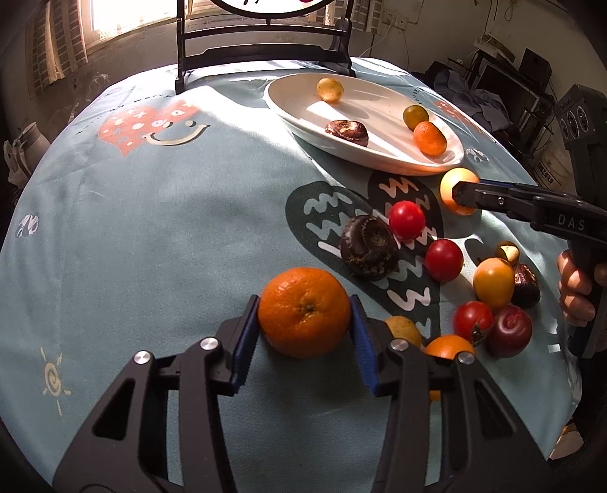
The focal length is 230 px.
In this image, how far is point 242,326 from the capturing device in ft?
0.289

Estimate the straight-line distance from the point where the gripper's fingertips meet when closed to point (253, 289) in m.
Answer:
0.030

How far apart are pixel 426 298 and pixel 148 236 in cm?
20.2

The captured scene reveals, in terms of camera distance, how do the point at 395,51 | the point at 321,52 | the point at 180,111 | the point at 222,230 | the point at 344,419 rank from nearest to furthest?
1. the point at 344,419
2. the point at 222,230
3. the point at 180,111
4. the point at 321,52
5. the point at 395,51

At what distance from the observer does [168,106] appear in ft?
0.831

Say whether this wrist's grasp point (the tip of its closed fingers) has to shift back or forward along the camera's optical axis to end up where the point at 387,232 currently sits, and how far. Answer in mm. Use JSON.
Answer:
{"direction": "forward", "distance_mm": 19}

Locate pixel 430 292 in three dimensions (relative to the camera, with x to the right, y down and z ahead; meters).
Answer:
(0.090, 0.037, 0.146)

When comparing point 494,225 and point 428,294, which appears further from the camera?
point 494,225

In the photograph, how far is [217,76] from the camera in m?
0.341

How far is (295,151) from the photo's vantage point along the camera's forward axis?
21.2cm

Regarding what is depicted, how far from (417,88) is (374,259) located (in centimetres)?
52.3

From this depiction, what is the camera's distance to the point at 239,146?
8.26 inches

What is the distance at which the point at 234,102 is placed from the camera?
0.272 metres

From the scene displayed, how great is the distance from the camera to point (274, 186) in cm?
18.3

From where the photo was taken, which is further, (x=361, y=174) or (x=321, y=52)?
(x=321, y=52)

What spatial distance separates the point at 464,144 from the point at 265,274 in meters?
0.355

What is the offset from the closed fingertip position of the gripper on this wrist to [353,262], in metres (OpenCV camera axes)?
(0.030, -0.022, 0.005)

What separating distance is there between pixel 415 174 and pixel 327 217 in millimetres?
96

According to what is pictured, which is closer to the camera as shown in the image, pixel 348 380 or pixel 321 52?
pixel 348 380

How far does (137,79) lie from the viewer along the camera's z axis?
1.176 feet

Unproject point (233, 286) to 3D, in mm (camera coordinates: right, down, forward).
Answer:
(-41, 27, 132)

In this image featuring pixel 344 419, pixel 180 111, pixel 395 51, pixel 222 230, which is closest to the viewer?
pixel 344 419

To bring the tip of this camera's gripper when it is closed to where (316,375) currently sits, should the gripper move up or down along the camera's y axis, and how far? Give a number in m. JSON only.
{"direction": "down", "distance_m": 0.037}

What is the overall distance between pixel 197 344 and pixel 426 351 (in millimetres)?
115

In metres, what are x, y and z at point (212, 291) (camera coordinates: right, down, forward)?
(-0.054, 0.030, 0.128)

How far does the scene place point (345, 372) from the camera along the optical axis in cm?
11.1

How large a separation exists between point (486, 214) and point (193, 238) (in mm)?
283
